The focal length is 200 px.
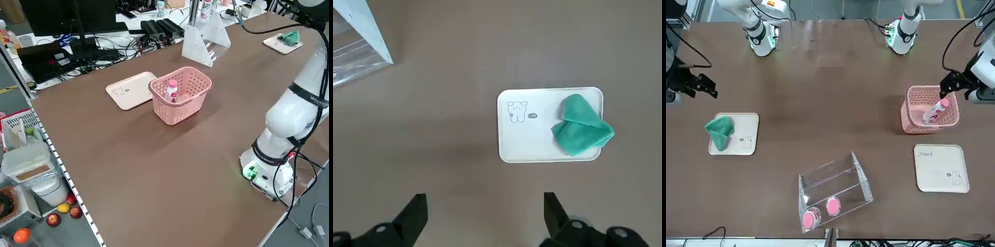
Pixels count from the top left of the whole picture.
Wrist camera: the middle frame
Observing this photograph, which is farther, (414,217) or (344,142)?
(344,142)

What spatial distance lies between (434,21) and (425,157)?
402 millimetres

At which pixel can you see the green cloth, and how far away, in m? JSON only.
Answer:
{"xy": [583, 126], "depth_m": 0.554}

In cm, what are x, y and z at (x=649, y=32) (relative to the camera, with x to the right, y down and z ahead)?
(41.9, -25.3, 54.7)

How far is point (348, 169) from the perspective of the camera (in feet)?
2.068

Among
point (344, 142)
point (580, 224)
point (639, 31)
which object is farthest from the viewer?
point (344, 142)

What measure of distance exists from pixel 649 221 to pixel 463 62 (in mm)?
761

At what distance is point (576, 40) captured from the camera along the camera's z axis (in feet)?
1.826

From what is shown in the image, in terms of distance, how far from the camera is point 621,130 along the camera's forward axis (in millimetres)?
590

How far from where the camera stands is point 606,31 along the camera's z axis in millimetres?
550

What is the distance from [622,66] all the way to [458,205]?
64.7cm

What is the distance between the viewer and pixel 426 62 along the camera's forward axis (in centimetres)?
57.6

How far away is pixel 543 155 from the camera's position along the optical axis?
60.9 cm

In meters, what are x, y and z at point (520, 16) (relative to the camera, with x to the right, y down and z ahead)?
(0.063, -0.300, 0.551)

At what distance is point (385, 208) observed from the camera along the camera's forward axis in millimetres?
647

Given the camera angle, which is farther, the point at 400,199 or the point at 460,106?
the point at 400,199

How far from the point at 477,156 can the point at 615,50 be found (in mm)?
504

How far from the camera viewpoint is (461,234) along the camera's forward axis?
0.655 meters
